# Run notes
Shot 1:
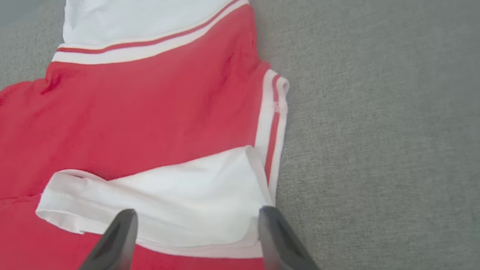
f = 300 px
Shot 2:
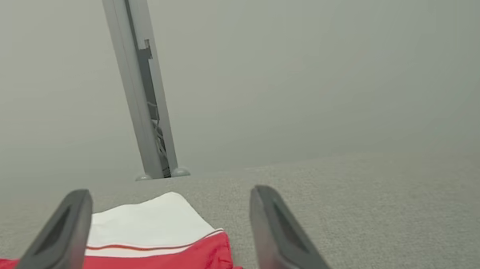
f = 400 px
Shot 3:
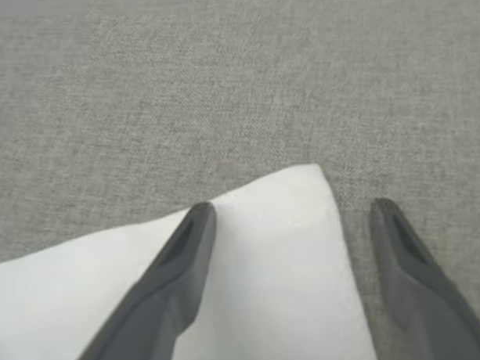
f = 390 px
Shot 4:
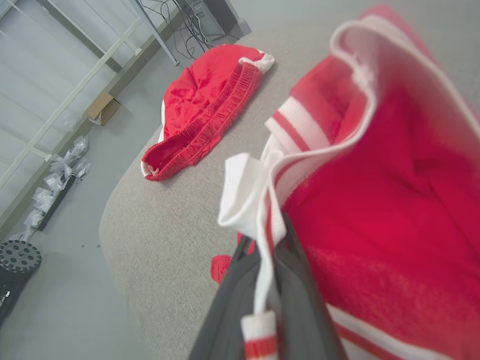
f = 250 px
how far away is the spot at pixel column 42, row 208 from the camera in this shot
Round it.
163 cm
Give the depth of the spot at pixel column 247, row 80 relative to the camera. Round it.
29 cm
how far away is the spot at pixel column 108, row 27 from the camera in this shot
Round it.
172 cm
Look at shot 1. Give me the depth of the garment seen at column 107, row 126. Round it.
21 cm
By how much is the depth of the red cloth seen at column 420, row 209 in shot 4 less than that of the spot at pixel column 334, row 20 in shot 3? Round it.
2 cm
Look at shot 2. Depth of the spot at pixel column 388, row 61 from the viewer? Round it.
72 cm
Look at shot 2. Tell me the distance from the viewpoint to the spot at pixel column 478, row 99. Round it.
75 cm
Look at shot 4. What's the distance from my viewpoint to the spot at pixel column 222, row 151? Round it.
29 cm
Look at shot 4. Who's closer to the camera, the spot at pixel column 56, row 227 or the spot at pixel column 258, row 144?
the spot at pixel column 258, row 144
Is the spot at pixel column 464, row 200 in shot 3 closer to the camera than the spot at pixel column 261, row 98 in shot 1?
yes
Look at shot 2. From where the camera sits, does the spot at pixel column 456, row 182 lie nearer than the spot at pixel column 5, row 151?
yes
